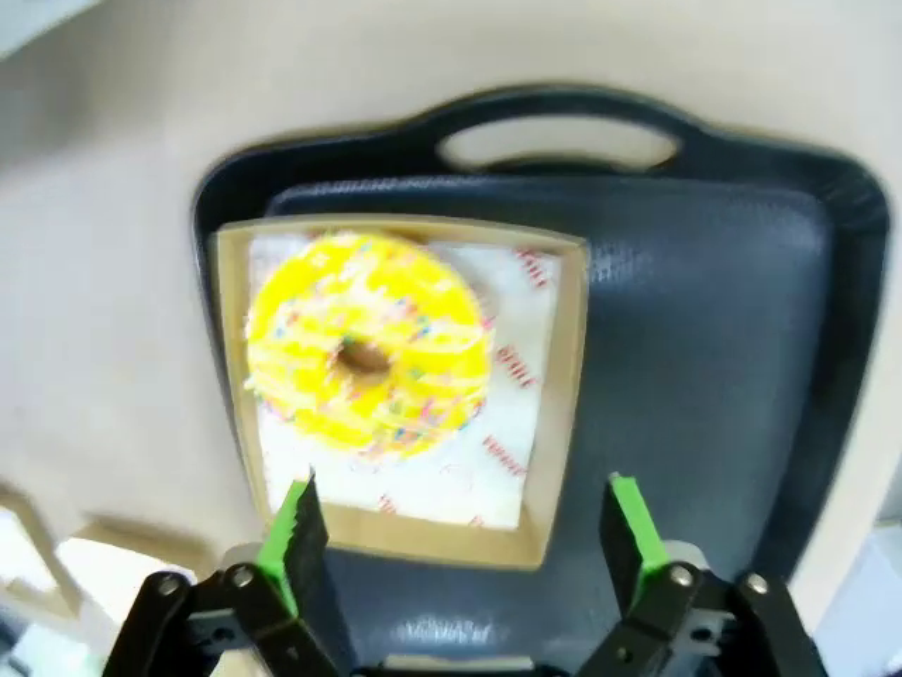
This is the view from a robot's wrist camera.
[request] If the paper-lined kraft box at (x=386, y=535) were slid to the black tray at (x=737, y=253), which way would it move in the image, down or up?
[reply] up
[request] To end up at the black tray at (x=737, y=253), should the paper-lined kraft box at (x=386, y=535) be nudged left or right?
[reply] right
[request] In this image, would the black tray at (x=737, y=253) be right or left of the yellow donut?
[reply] right
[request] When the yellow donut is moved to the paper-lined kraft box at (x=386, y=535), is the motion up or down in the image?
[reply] down
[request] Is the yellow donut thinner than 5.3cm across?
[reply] no
